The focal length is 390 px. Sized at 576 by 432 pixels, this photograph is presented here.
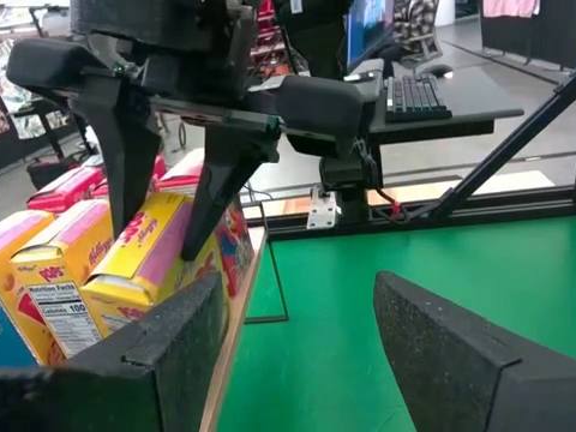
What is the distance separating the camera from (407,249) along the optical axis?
0.628m

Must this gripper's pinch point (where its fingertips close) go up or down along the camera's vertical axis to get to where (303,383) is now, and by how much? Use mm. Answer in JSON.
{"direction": "down", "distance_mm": 168}

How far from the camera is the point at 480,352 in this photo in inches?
2.53

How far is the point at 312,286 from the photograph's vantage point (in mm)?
588

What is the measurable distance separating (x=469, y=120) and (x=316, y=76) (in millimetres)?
629

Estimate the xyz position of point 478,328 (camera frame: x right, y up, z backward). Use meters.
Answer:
(0.035, -0.021, -0.073)

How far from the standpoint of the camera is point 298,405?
412mm

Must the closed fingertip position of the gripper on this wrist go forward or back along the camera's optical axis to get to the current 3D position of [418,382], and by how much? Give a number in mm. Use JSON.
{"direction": "back", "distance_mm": 26}

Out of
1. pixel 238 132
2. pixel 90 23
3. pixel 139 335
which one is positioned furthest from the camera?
pixel 238 132

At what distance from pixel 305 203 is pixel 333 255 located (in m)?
0.194

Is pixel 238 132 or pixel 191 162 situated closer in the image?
pixel 238 132

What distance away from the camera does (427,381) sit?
8.0cm

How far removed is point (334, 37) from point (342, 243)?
0.334m

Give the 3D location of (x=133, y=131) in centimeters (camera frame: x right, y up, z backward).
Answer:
(-8.5, 4.7, -20.9)

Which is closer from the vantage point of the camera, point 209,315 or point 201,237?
point 209,315

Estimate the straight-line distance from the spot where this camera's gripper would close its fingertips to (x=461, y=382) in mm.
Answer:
50

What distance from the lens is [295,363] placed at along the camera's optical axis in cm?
46.5

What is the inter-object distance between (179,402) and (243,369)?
0.429 m

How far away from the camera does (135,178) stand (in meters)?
0.215

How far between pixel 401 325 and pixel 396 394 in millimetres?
359

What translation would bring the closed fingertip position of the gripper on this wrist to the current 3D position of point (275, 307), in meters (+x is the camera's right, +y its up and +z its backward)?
(-0.022, -0.111, -0.445)

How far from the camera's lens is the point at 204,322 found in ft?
0.274

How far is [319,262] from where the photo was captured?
637mm

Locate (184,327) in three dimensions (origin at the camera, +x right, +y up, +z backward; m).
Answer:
(-0.019, -0.021, -0.071)

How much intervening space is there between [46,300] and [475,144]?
331.1cm

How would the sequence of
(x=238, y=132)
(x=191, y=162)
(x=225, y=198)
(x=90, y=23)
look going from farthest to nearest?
(x=191, y=162), (x=225, y=198), (x=238, y=132), (x=90, y=23)

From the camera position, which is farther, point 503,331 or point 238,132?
point 238,132
